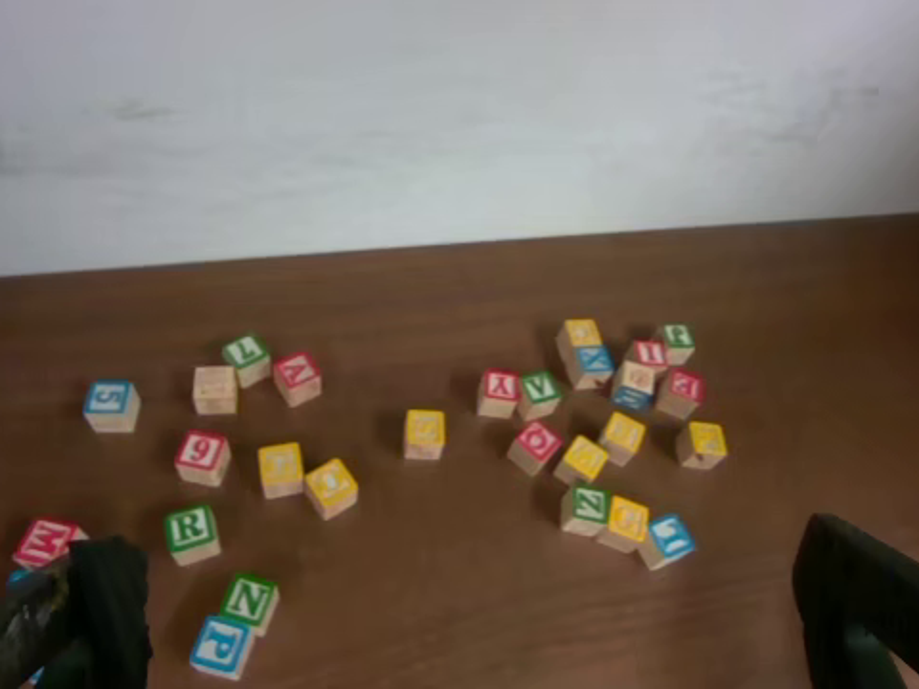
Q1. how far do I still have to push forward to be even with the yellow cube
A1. 31.5 centimeters

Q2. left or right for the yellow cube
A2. left

